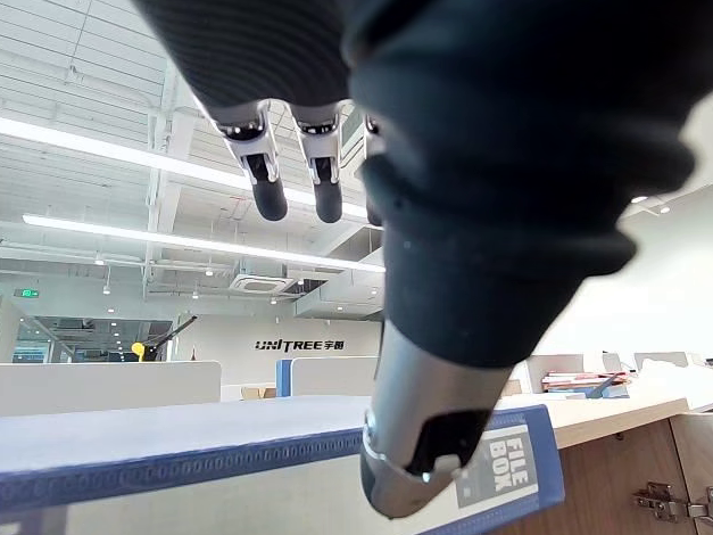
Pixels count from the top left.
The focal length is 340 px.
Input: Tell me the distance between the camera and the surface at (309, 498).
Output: 9.4 cm
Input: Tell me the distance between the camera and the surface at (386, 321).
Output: 6.1 cm
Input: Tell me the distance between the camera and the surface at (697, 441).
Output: 41.7 cm
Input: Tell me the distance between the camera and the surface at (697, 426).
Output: 42.1 cm
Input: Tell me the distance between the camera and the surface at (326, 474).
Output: 10.1 cm
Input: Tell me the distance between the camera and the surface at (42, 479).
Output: 7.1 cm
